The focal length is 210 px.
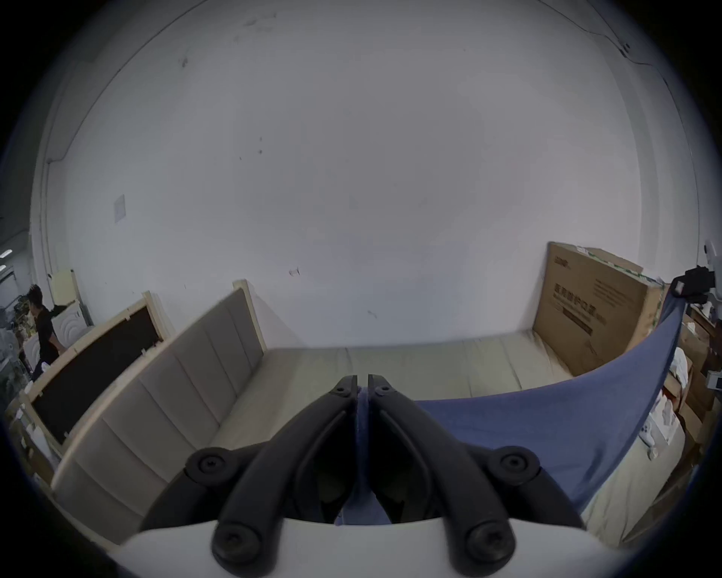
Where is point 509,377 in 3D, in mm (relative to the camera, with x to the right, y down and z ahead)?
(599, 354, 685)

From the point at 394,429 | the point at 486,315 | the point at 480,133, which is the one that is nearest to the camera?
the point at 394,429

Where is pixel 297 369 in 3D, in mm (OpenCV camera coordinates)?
(-281, 351, 877)

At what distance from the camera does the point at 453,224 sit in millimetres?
799

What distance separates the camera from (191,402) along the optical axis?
47.2cm

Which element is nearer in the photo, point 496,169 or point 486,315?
point 496,169

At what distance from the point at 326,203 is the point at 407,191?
320mm

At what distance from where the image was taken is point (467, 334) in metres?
0.980

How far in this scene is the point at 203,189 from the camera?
76.7 cm

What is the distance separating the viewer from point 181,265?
91.6 centimetres

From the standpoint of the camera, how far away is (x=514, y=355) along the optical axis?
795 mm

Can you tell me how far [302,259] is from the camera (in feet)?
2.898

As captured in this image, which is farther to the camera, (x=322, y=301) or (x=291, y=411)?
(x=322, y=301)

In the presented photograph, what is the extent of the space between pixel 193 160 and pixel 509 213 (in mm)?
1511

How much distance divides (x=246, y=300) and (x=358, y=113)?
0.934m

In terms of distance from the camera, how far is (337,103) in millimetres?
633

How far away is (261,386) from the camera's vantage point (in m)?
0.781

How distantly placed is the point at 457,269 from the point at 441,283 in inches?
3.67

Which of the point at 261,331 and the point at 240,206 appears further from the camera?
the point at 261,331

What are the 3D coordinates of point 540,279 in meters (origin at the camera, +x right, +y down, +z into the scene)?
(0.927, -0.055, 0.857)

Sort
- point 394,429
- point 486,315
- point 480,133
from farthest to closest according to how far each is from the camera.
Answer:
1. point 486,315
2. point 480,133
3. point 394,429

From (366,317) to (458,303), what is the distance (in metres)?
0.434

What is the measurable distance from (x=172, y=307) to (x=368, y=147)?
144.6 centimetres
